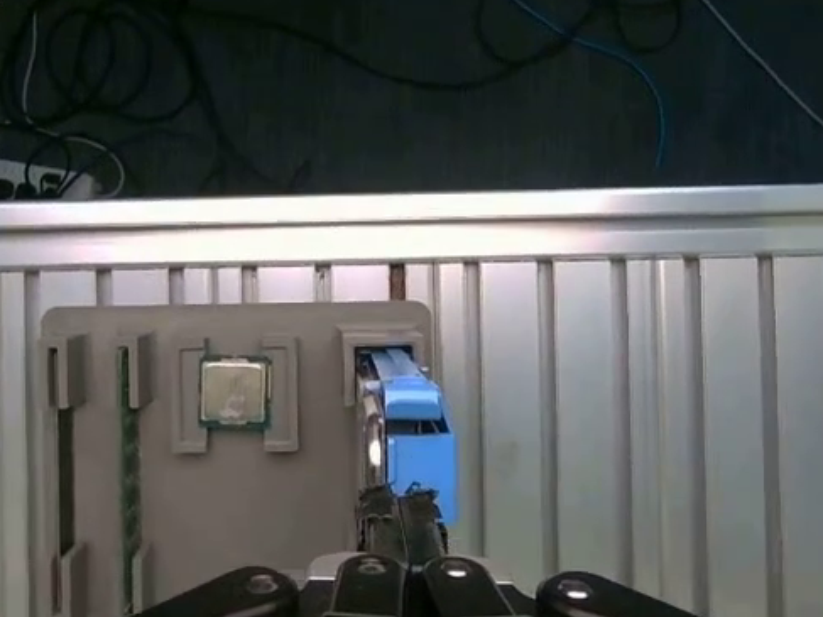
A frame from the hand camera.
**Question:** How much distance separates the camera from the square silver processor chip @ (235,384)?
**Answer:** 34 centimeters

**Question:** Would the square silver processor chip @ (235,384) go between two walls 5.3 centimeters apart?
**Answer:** Yes

